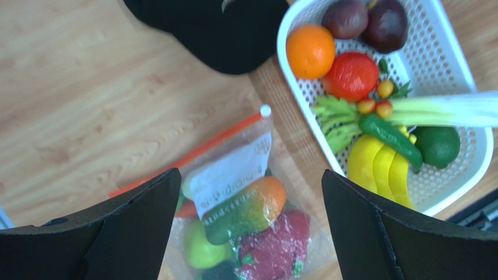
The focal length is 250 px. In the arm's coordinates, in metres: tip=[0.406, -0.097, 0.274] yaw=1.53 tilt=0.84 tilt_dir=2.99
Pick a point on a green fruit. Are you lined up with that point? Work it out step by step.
Green fruit: pixel (438, 139)
Spot straight below the gripper: (234, 149)
Gap right in the picture: about 0.316 m
Gap up in the picture: about 0.018 m
Picture right, in the arm's axes = (cos(yaw), sin(yaw)) = (cos(1.53), sin(1.53)) = (0.041, 0.999)
Picture up, in the arm's axes = (-sin(yaw), cos(yaw)) = (-0.999, 0.041)
Move = gap right * picture right + gap up * picture up = 0.316 * (0.041, 0.999) + 0.018 * (-0.999, 0.041) = (-0.005, 0.316) m
Goal = tip + move = (0.406, -0.097) + (-0.005, 0.316) = (0.401, 0.219) m
Distance to move = sqrt((-0.005)^2 + 0.316^2) = 0.316 m
Lined up (within 0.02 m)? 0.316 >= 0.02, so no
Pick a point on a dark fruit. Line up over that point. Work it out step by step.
Dark fruit: pixel (384, 36)
Spot straight below the gripper: (234, 149)
Gap right in the picture: about 0.214 m
Gap up in the picture: about 0.167 m
Picture right, in the arm's axes = (cos(yaw), sin(yaw)) = (cos(1.53), sin(1.53)) = (0.041, 0.999)
Picture up, in the arm's axes = (-sin(yaw), cos(yaw)) = (-0.999, 0.041)
Move = gap right * picture right + gap up * picture up = 0.214 * (0.041, 0.999) + 0.167 * (-0.999, 0.041) = (-0.158, 0.221) m
Goal = tip + move = (0.406, -0.097) + (-0.158, 0.221) = (0.248, 0.124) m
Distance to move = sqrt((-0.158)^2 + 0.221^2) = 0.272 m
Lined up to begin with (within 0.02 m)? 0.272 >= 0.02, so no
